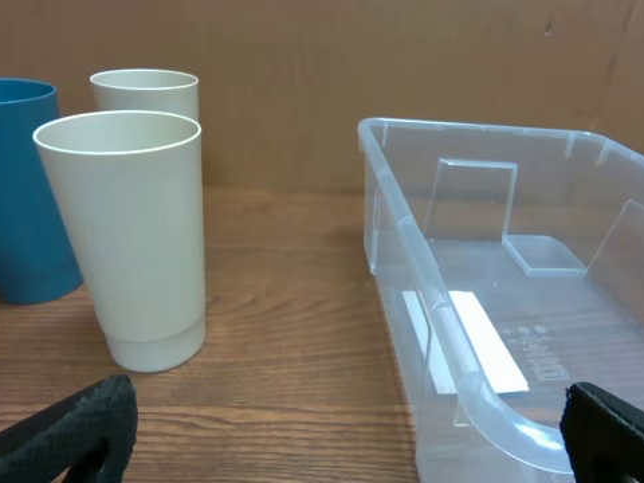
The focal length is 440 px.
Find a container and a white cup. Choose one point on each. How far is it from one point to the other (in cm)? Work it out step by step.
Container: at (526, 223), depth ≈ 51.6 cm
White cup: at (120, 154), depth ≈ 22.3 cm
Gap in the image plane ≈ 32.6 cm
Depth gap = 51.6 - 22.3 = 29.3 cm
Straight-line distance = sqrt(gap in the image plane^2 + depth gap^2) = sqrt(32.6^2 + 29.3^2) = 43.8 cm
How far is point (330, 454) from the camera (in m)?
0.267
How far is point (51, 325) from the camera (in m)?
0.343
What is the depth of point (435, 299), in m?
0.201
